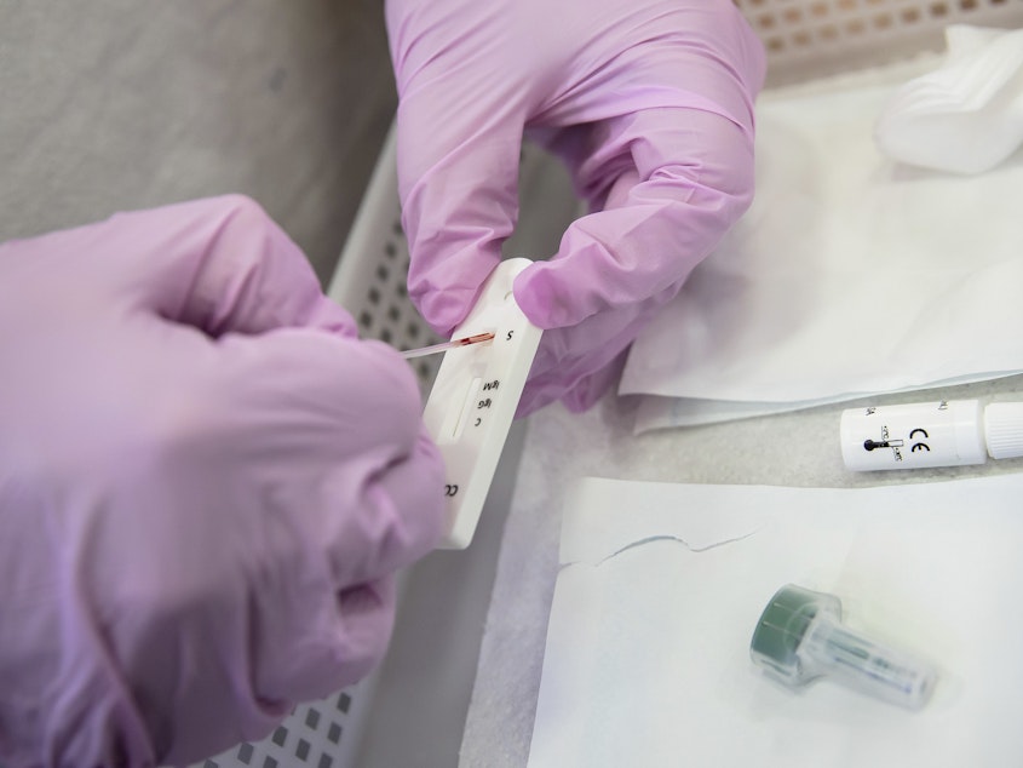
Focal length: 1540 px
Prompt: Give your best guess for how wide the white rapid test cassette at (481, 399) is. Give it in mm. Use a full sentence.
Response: The real width of the white rapid test cassette at (481, 399) is roughly 19 mm.

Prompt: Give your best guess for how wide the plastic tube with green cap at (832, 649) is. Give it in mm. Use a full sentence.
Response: The real width of the plastic tube with green cap at (832, 649) is roughly 20 mm.

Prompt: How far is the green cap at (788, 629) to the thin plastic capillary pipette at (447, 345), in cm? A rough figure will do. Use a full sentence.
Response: Going straight from the green cap at (788, 629) to the thin plastic capillary pipette at (447, 345) covers 10 cm.

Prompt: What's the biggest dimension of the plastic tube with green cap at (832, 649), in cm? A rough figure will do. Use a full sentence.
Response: In the real world, the longest dimension of the plastic tube with green cap at (832, 649) is about 4 cm.

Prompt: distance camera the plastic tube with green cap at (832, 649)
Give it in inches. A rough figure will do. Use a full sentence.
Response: The distance between the lens and the plastic tube with green cap at (832, 649) is 13 in.

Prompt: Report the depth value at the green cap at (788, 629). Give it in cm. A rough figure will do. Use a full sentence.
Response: The green cap at (788, 629) appears at a camera distance of 33 cm.

